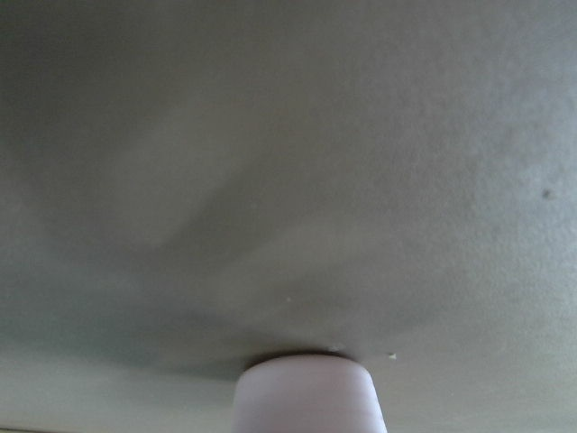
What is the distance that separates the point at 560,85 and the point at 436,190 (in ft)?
0.091

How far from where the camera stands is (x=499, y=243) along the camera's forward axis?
101 millimetres

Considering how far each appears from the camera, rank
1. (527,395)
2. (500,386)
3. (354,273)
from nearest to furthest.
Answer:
(354,273)
(500,386)
(527,395)

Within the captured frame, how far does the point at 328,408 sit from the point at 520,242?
90 millimetres

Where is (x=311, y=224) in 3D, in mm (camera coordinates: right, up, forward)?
(5, -2, 92)

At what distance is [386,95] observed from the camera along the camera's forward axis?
0.212 ft

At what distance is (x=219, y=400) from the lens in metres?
0.222

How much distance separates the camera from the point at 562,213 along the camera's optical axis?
0.092 meters

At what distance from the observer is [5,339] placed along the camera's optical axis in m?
0.142

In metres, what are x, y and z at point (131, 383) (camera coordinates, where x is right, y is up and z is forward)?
(-0.072, -0.077, 0.190)

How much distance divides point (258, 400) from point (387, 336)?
5.4cm

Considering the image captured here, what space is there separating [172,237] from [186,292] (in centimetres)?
2.8

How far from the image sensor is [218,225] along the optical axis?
9.2 cm

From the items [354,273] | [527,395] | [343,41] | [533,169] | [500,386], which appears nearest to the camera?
[343,41]

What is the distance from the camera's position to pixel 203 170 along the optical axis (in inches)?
3.04

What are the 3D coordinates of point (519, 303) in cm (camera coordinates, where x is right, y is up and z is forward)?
(7.3, -2.8, 13.1)

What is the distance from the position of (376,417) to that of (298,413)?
0.032 meters

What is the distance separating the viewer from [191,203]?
0.085m

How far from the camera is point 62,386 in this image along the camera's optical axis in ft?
0.625

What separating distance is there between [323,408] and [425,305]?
0.055 metres

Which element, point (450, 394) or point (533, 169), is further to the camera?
point (450, 394)

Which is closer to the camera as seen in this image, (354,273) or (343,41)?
(343,41)

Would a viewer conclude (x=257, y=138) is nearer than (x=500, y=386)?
Yes
